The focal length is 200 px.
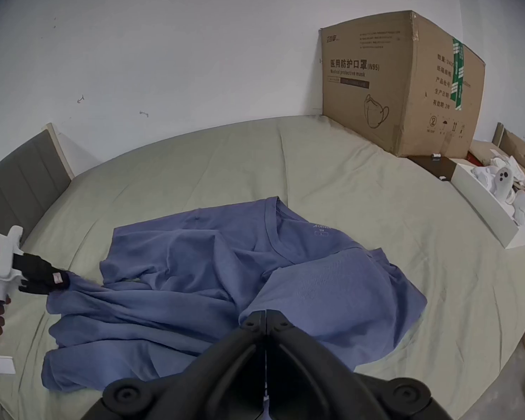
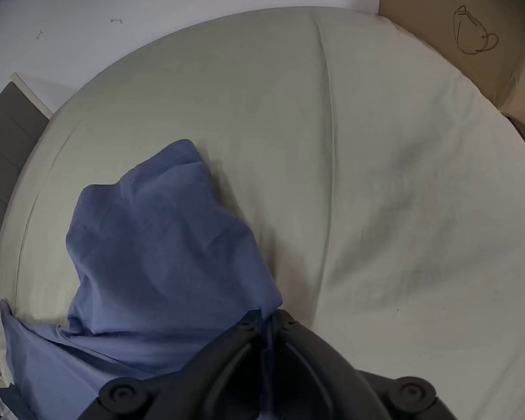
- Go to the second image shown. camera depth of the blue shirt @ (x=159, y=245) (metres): 0.132
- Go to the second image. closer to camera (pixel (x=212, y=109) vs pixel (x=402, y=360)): pixel (x=402, y=360)
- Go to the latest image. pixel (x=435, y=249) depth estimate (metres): 0.103
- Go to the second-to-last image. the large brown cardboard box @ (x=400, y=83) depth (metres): 0.444
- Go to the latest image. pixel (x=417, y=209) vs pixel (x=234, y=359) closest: pixel (x=234, y=359)
